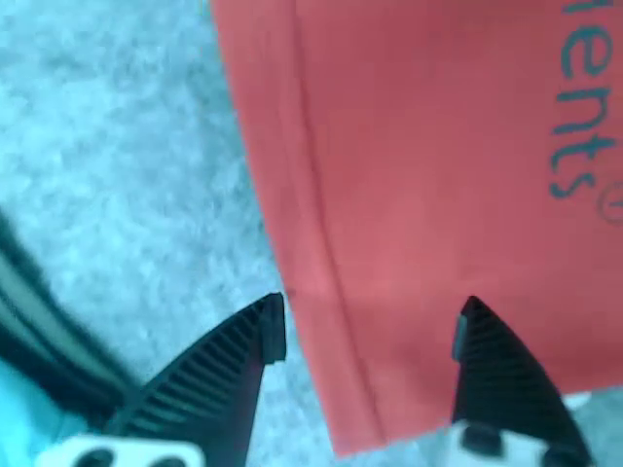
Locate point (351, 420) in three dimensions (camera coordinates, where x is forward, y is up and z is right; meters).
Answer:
(0.159, -0.067, 0.015)

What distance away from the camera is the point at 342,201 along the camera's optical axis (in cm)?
12.4

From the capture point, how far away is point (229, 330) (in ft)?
0.362

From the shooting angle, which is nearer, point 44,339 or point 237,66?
point 237,66

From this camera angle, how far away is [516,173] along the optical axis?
123 millimetres

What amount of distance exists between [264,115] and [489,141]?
61 mm

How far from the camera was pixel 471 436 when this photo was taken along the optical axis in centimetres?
7.6

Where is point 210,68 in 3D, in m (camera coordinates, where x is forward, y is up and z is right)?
(0.108, 0.041, -0.024)

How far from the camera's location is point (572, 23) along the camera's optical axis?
4.23 inches

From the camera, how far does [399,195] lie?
122mm

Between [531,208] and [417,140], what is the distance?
1.65 inches

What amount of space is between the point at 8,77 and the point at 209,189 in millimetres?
55

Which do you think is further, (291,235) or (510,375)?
(291,235)

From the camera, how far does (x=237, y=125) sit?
4.51 inches

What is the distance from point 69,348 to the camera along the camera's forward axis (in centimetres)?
13.8

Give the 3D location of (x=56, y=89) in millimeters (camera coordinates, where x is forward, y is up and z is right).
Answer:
(109, 36, -62)

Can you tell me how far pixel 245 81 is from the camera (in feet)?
0.360

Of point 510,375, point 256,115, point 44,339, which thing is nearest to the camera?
point 510,375

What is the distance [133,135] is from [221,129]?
0.074 feet

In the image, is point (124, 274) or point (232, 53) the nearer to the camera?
point (232, 53)

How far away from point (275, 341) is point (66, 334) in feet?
0.223

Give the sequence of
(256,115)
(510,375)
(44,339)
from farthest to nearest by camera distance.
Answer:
(44,339) → (256,115) → (510,375)

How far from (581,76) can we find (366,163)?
5.9cm
